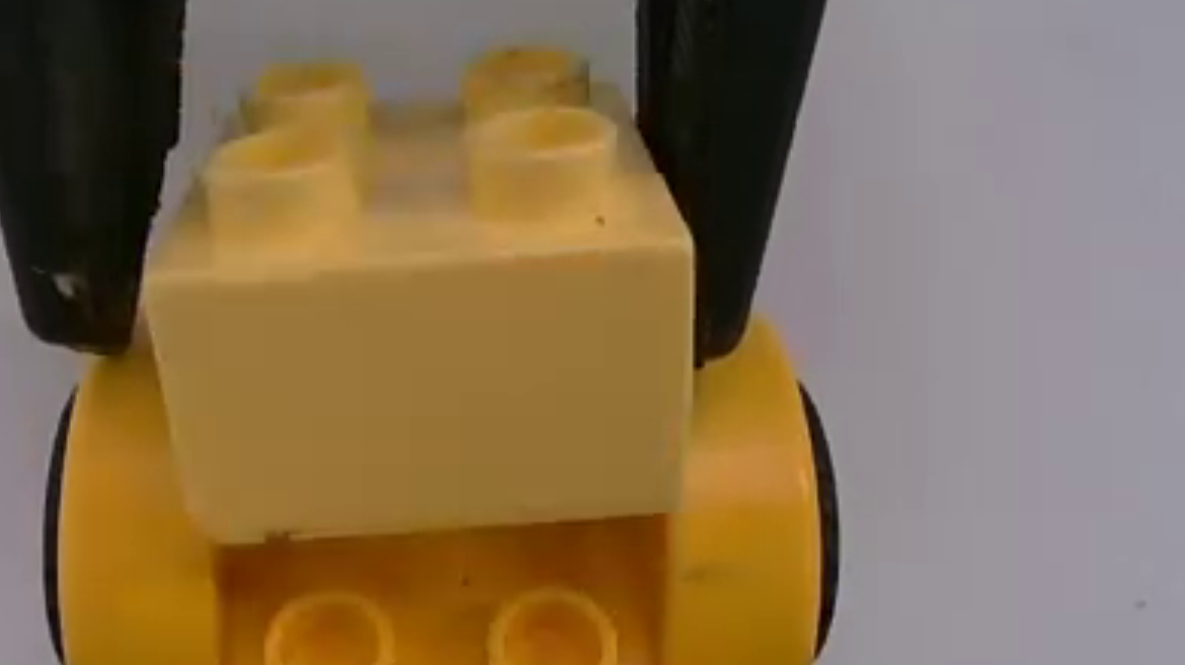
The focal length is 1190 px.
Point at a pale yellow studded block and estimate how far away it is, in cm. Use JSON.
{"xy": [429, 365], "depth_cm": 7.5}
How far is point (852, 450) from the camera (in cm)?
12.7
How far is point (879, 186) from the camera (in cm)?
15.2
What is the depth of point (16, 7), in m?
0.07
